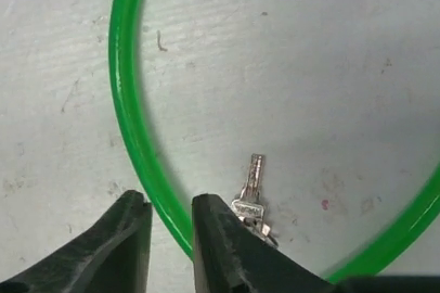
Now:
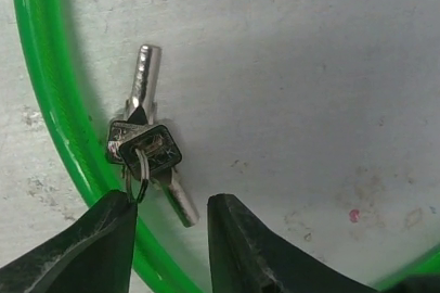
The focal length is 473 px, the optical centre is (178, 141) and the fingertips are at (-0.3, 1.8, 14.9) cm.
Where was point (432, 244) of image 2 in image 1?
[383, 226]
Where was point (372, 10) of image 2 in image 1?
[317, 67]
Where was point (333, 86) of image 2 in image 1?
[299, 115]
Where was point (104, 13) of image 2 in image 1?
[159, 75]
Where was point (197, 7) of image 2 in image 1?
[213, 70]
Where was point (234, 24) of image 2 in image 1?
[235, 79]
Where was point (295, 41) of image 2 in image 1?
[273, 88]
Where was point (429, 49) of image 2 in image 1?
[356, 89]
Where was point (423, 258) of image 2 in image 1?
[376, 236]
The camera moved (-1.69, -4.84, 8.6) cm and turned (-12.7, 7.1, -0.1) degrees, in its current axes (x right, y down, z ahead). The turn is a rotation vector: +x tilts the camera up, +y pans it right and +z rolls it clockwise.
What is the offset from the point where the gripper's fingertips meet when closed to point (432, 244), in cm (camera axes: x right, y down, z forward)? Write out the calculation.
Match in image 1: (383, 226)
Lens distortion: small
Corrected for the turn = (383, 226) rotated by (12.7, -7.1, 0.1) degrees = (314, 119)
Shift in y = 119 - 244 = -125 px
Pixels from centre = 119 - 141 = -22 px
Depth = (focal length · move down - pixels from centre · move ahead) / shift = (473 · (-4.84) - (-22) · 8.6) / (-125) = (-2289.32 - (-189.2)) / (-125) = -2100.12 / (-125) = 16.8 cm
Right of the camera = (x - centre x) · depth / focal length = (432 - 178) · 16.8 / 473 = 9.0 cm
Down from the camera = (y - centre y) · depth / focal length = (244 - 141) · 16.8 / 473 = 3.7 cm
From the fingertips = (right, down, depth) - fingertips = (9.0, 3.7, 16.8) - (-0.3, 1.8, 14.9) = (9.3, 1.9, 1.9) cm
Between the fingers? no
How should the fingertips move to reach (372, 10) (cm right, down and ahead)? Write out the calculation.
Match in image 1: (317, 67)
Lens distortion: small
Corrected for the turn = (317, 67) rotated by (12.7, -7.1, 0.1) degrees = (262, -42)
Shift in x = 262 - 372 = -110 px
Pixels from centre = 262 - 178 = 84 px
Depth = (focal length · move right - pixels from centre · move ahead) / shift = (473 · (-1.69) - 84 · 8.6) / (-110) = (-799.37 - 722.4) / (-110) = -1521.77 / (-110) = 13.8 cm
Right of the camera = (x - centre x) · depth / focal length = (372 - 178) · 13.8 / 473 = 5.7 cm
Down from the camera = (y - centre y) · depth / focal length = (10 - 141) · 13.8 / 473 = -3.8 cm
From the fingertips = (right, down, depth) - fingertips = (5.7, -3.8, 13.8) - (-0.3, 1.8, 14.9) = (6.0, -5.6, -1.1) cm
Between the fingers? no
